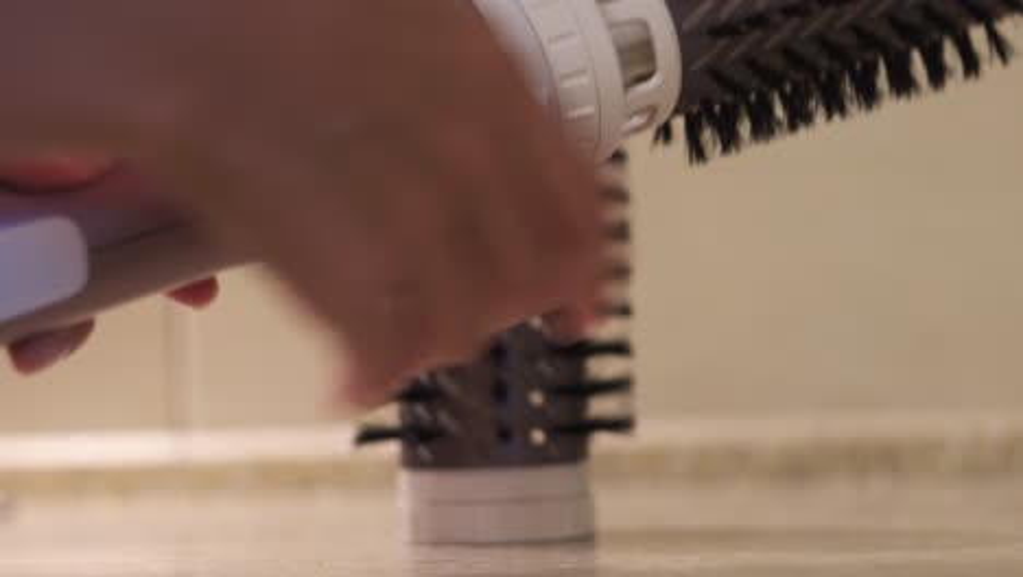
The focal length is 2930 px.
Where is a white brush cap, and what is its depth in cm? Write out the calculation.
Location: (497, 505)
Edge pixels: (398, 508), (593, 503)
Apparent span = sqrt((593 - 398)^2 + (508 - 503)^2) = 195 px
Actual span: about 4.2 cm
Distance = focal length * actual span / apparent span = 2930 * 4.2 / 195 = 63.1 cm
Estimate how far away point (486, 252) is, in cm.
39.8
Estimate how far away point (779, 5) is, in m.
0.564
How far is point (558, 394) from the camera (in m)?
0.635
